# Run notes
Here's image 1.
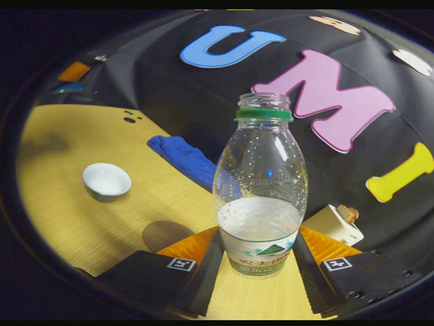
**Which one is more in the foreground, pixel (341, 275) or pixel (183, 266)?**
pixel (341, 275)

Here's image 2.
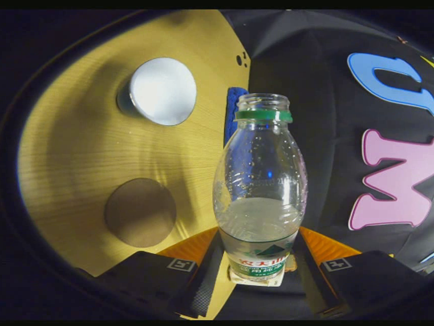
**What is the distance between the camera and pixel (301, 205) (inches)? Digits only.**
3.7

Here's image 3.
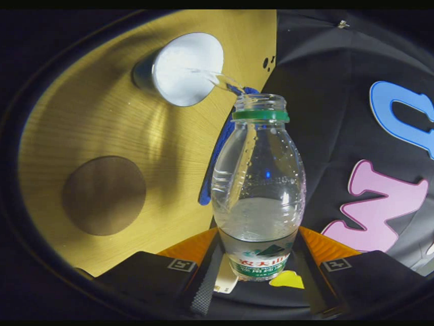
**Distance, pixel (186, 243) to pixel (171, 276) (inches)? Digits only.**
2.0

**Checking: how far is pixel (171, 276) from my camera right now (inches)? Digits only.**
2.5

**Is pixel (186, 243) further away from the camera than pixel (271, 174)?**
yes

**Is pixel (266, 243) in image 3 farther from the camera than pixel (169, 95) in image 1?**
no

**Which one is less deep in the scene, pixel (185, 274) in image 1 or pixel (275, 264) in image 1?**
pixel (185, 274) in image 1

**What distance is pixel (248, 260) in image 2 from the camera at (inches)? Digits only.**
4.1

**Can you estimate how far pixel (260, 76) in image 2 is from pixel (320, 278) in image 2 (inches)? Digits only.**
28.3

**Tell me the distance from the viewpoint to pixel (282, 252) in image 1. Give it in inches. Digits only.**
4.0

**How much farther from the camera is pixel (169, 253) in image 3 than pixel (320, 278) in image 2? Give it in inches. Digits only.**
1.6

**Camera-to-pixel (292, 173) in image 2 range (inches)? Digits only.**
3.5

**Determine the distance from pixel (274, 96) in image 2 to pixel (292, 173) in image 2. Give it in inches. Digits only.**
2.1

